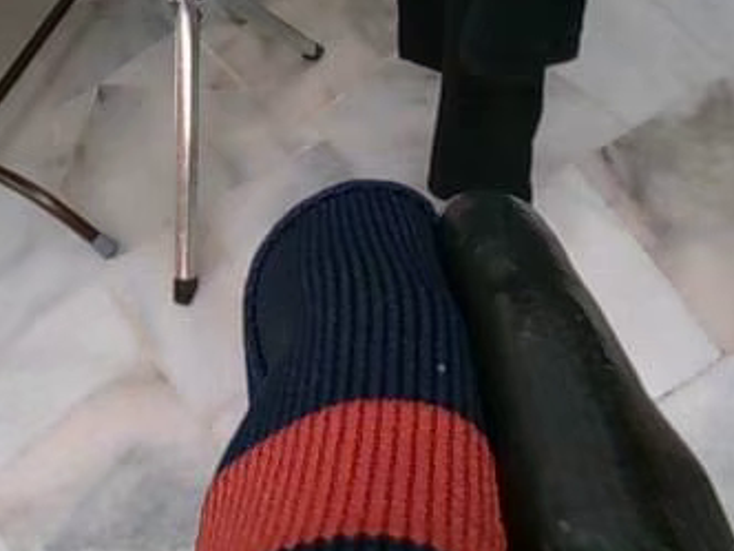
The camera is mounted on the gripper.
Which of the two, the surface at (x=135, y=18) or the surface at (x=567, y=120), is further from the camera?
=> surface at (x=135, y=18)
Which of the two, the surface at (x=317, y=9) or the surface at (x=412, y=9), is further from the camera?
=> surface at (x=317, y=9)
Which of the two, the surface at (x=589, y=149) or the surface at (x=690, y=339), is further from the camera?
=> surface at (x=589, y=149)
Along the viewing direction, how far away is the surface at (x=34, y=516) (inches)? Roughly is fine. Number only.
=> 36
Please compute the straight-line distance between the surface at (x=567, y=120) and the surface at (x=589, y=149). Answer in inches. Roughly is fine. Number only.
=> 2
